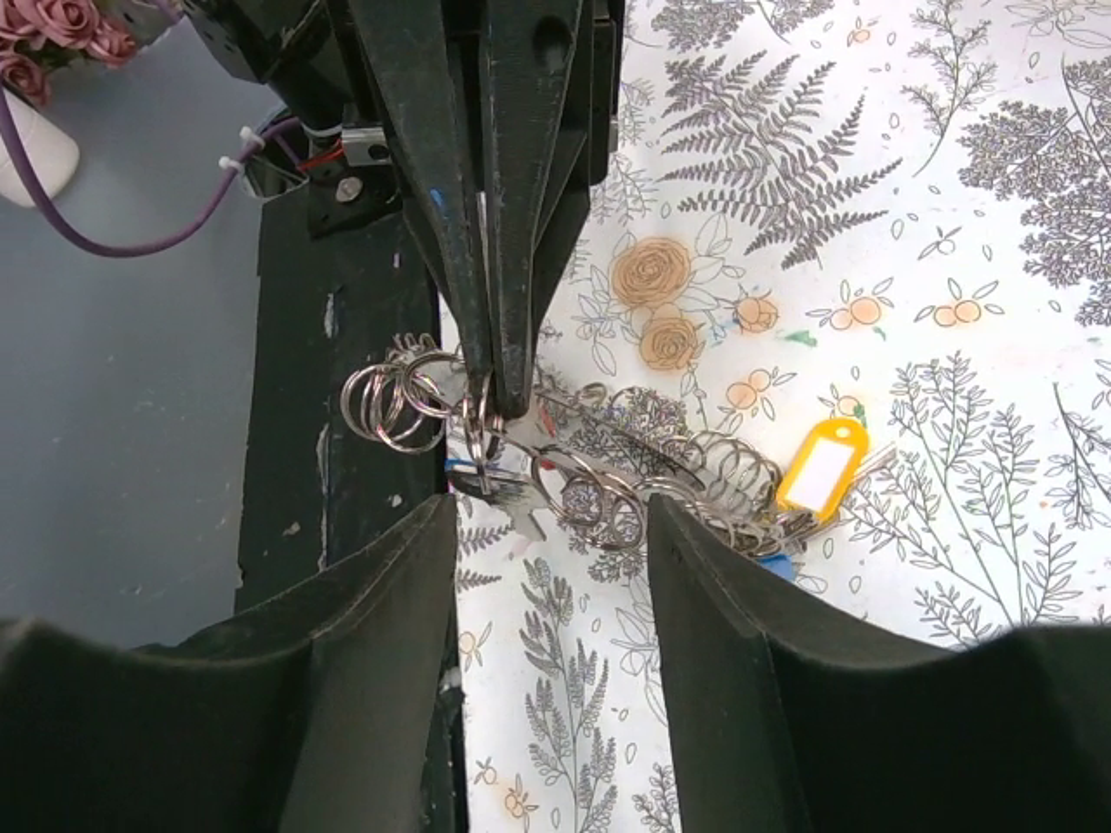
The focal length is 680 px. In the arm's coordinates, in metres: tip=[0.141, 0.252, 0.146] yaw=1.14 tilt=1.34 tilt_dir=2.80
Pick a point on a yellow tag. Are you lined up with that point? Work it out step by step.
Yellow tag: at (816, 485)
Where the gripper would land if lowered vertically: (678, 616)
Offset right in the picture ≈ 0.057 m
Offset up in the picture ≈ 0.044 m
Picture right, in the arm's axes = (cos(yaw), sin(yaw)) = (cos(1.14), sin(1.14)) = (0.418, 0.909)
Picture up, in the arm's axes = (-sin(yaw), cos(yaw)) = (-0.909, 0.418)
Move = offset right × picture right + offset up × picture up = 0.057 × (0.418, 0.909) + 0.044 × (-0.909, 0.418) = (-0.016, 0.070) m
Target = tip + move = (0.141, 0.252) + (-0.016, 0.070) = (0.125, 0.322) m
Length of the move = √((-0.016)² + 0.070²) = 0.072 m
Lined up (within 0.02 m)? 0.072 ≥ 0.02, so no
